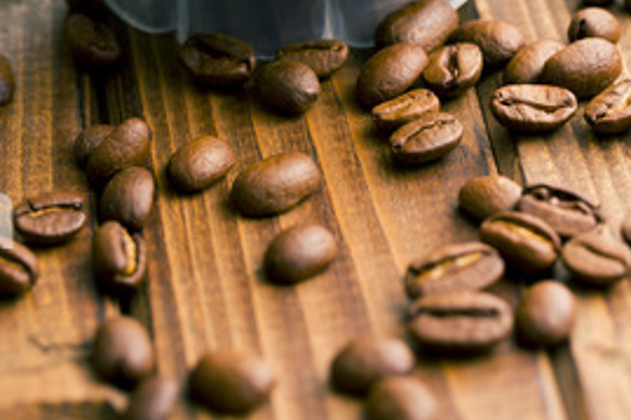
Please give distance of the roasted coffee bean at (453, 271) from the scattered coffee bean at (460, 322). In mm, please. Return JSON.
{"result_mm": 9}
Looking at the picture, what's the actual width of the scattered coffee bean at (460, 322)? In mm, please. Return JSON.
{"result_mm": 7}
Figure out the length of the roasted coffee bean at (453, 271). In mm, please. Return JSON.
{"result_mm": 11}
